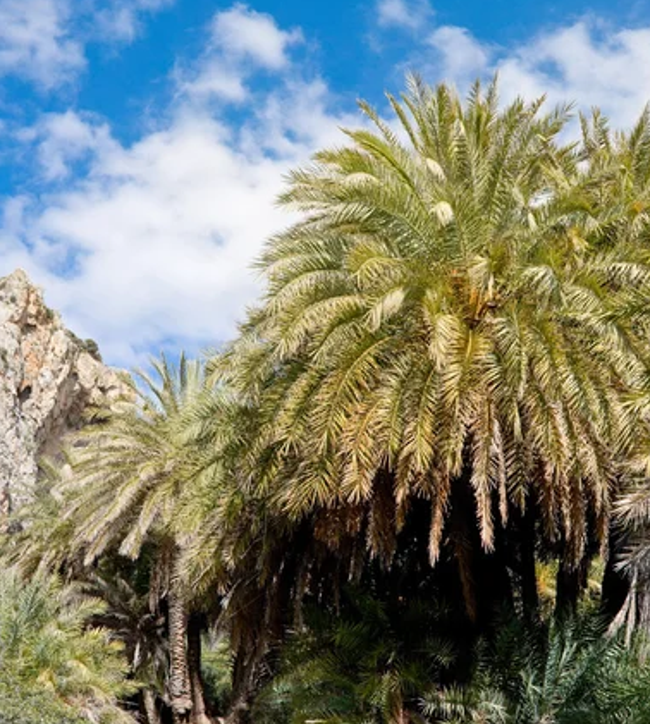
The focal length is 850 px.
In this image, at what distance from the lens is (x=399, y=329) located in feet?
36.4

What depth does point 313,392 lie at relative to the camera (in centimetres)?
1100

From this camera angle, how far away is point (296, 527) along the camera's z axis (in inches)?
536

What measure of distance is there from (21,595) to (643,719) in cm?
1169

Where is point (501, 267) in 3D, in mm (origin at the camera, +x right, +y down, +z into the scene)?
(2255, -1207, 10811)

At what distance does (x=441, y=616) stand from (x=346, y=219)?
611 cm

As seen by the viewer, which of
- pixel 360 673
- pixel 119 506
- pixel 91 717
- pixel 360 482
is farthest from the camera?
pixel 119 506

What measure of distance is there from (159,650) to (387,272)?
68.7ft

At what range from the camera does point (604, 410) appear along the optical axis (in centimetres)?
997

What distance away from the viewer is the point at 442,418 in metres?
10.1

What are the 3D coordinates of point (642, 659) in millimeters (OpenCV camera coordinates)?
(3637, 3409, 9346)

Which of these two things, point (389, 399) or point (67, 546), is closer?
point (389, 399)

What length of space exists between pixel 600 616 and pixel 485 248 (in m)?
5.42

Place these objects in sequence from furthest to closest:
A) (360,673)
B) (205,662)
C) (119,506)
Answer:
(205,662)
(119,506)
(360,673)

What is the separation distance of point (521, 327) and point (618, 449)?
1.83 metres

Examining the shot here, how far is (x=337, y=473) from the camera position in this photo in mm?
10569

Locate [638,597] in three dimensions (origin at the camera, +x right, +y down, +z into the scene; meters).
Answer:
(2.91, 2.18, 7.58)

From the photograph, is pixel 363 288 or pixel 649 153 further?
pixel 649 153

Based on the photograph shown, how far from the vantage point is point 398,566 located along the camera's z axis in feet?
46.4

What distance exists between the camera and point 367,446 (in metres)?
10.1

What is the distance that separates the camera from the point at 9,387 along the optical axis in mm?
52074

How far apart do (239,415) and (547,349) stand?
547 centimetres

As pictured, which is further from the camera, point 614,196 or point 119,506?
point 119,506
